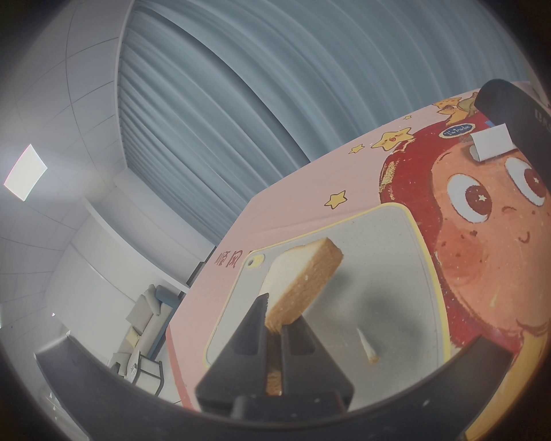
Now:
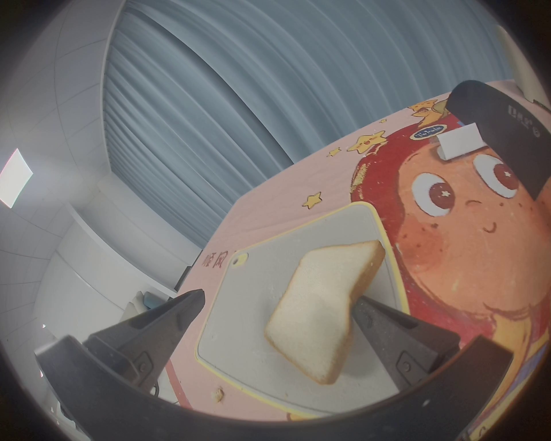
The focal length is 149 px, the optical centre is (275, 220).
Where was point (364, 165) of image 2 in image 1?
[392, 163]
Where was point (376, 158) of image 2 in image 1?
[404, 156]
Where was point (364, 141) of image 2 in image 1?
[389, 138]
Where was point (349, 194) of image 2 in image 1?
[378, 194]
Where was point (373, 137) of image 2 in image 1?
[399, 133]
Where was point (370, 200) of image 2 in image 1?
[403, 201]
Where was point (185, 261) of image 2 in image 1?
[198, 256]
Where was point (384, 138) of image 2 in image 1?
[411, 135]
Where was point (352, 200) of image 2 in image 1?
[382, 200]
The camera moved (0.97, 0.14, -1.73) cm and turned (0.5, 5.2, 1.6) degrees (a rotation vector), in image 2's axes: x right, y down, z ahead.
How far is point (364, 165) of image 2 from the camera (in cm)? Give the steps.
Match in image 1: (392, 163)
Lens distortion: too large to triangulate
Estimated depth ≈ 19.6 cm
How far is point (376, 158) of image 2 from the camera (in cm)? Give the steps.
Match in image 1: (404, 156)
Lens distortion: too large to triangulate
Estimated depth ≈ 18.8 cm
